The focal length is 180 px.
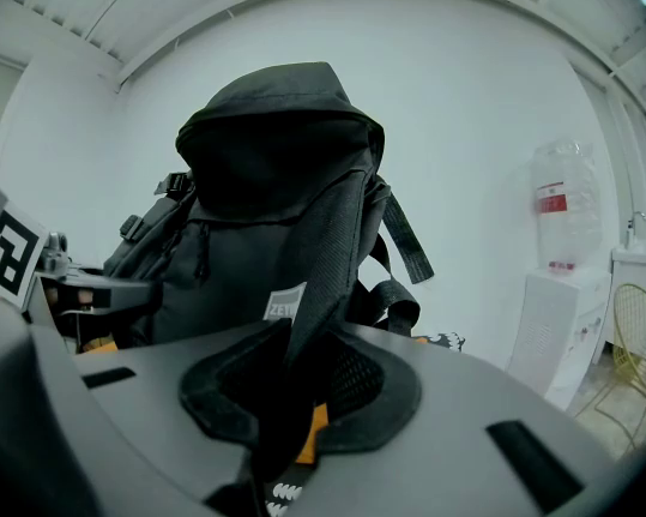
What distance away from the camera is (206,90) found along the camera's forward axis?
2.079ft

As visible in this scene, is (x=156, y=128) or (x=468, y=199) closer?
(x=468, y=199)

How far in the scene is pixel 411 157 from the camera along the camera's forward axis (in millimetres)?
573

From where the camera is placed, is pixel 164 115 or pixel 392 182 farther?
pixel 164 115

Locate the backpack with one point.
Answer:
(271, 196)

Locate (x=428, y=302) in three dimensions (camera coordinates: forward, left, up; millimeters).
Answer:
(632, -390, -171)

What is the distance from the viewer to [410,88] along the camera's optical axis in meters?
0.522

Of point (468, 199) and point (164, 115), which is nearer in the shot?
point (468, 199)

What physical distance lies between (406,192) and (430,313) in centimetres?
45.5

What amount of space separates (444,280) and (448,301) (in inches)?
3.48

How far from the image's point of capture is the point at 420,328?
644 mm

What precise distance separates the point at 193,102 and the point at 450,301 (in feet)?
5.286

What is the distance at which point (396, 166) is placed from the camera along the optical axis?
58.6cm

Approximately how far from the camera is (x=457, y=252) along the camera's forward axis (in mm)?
595

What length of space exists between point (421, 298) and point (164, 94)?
195.0 centimetres

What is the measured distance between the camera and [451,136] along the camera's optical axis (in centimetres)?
53.5

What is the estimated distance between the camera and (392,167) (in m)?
0.589

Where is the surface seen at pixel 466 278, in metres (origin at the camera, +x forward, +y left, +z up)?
(0.600, -0.541, -0.091)
